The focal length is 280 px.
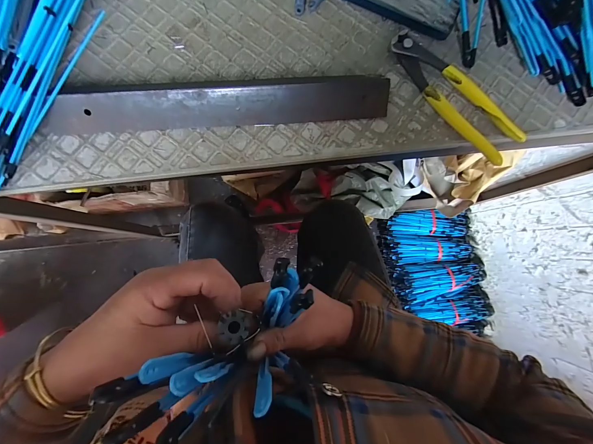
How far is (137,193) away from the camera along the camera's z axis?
81.5cm

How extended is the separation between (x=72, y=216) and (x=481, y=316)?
4.267 ft

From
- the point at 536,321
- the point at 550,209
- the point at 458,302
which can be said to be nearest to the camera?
the point at 550,209

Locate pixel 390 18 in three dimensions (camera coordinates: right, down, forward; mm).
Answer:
(103, -222, 301)

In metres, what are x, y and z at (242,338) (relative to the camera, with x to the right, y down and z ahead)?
(-0.037, 0.082, 0.197)

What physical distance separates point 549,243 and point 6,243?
154.5 centimetres

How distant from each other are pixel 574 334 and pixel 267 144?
0.88m

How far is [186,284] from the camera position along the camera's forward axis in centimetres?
19.5

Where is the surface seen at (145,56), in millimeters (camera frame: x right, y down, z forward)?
(-151, -167, 287)

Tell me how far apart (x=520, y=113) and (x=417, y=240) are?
70.4 cm

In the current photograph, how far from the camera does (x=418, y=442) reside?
16.1 cm

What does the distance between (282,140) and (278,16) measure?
13.6cm

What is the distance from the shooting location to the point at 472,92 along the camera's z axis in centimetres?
27.9

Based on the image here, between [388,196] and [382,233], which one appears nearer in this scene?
[388,196]

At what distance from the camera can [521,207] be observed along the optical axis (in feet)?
2.57

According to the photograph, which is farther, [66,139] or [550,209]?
[550,209]

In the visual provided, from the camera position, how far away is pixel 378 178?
0.87 m

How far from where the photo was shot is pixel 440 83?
292 millimetres

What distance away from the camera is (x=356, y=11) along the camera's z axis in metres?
0.30

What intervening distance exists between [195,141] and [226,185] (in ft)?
2.56

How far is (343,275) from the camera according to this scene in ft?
1.52

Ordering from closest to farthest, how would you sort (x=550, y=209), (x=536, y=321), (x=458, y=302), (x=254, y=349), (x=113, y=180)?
(x=254, y=349) < (x=113, y=180) < (x=550, y=209) < (x=536, y=321) < (x=458, y=302)

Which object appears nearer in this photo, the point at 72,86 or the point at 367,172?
the point at 72,86
